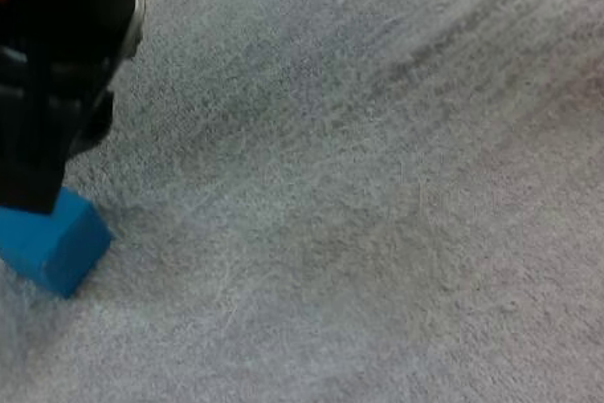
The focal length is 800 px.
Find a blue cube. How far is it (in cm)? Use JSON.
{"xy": [53, 248], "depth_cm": 27.7}
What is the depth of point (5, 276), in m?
0.30
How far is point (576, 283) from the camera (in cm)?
28.9
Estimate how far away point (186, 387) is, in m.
0.28
